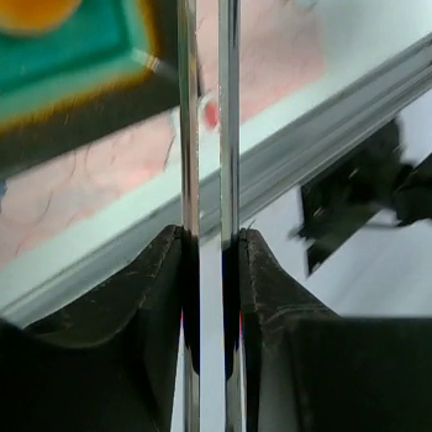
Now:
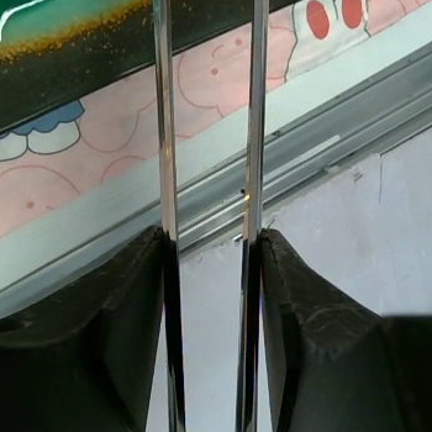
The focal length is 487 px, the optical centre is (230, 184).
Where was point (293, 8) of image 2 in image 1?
[170, 111]
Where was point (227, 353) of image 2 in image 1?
hidden
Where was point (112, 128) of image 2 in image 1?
[28, 206]
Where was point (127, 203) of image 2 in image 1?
[36, 273]
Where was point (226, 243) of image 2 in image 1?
hidden
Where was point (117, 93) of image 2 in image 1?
[35, 176]
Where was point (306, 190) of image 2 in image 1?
hidden
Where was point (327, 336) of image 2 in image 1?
on the gripper
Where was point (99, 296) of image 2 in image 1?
on the gripper
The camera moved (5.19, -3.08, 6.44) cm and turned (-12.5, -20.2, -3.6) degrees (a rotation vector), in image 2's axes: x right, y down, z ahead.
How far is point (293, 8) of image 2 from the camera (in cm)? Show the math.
Match in image 1: (170, 111)
Lens distortion: small
Without the rotation = (170, 111) rotated by (12.5, 20.2, 3.6) degrees = (355, -5)
Shift in x = 355 - 293 = 62 px
Pixels from centre = 355 - 230 = 125 px
Depth = (focal length * move right - pixels from centre * move ahead) / shift = (487 * 5.19 - 125 * 6.44) / 62 = (2527.53 - 805) / 62 = 1722.53 / 62 = 27.8 cm
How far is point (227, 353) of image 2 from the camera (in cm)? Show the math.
Match in image 1: hidden, so can't triangulate
Depth: about 38.3 cm
